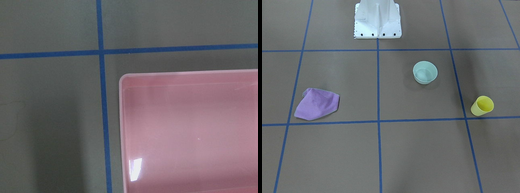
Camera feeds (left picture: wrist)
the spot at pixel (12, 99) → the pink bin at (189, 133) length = 35.9 centimetres
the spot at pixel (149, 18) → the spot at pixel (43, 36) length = 21.8 centimetres
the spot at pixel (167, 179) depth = 37.4 centimetres
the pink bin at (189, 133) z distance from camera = 38.3 centimetres
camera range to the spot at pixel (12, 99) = 36.2 centimetres
